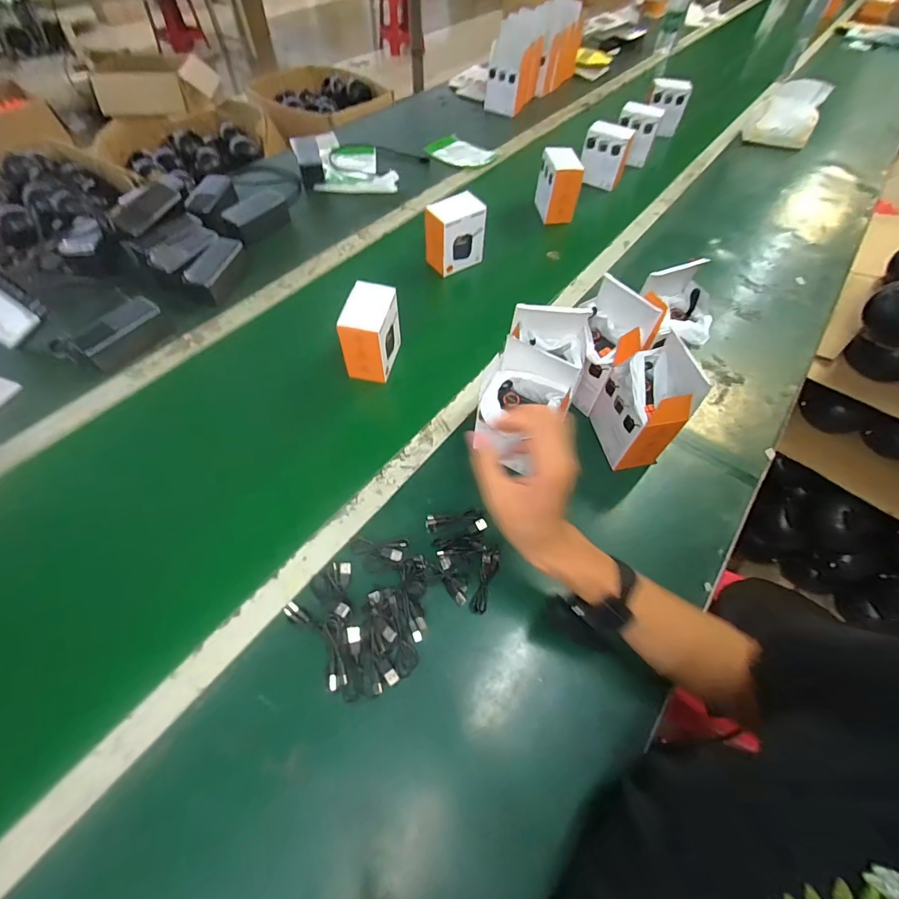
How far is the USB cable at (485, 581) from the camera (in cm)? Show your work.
Opposite edges: (492, 549), (478, 614)
Actual size: about 8.2 cm
Size in the image = sqrt((492 - 478)^2 + (614 - 549)^2) = 66 px
Focal length: about 420 px
Depth = focal length * actual size / size in the image = 420 * 8.2 / 66 = 52.2 cm
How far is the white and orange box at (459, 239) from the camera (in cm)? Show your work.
Opposite edges: (455, 194), (455, 273)
Actual size: about 15.5 cm
Size in the image = 273 - 194 = 79 px
Depth = focal length * actual size / size in the image = 420 * 15.5 / 79 = 82.4 cm
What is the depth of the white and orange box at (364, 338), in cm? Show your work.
Opposite edges: (368, 281), (368, 381)
Actual size: about 15.9 cm
Size in the image = 381 - 281 = 100 px
Depth = focal length * actual size / size in the image = 420 * 15.9 / 100 = 66.8 cm
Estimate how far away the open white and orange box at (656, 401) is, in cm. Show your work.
Opposite edges: (598, 439), (701, 368)
Actual size: about 16.9 cm
Size in the image = sqrt((701 - 598)^2 + (439 - 368)^2) = 125 px
Depth = focal length * actual size / size in the image = 420 * 16.9 / 125 = 56.8 cm
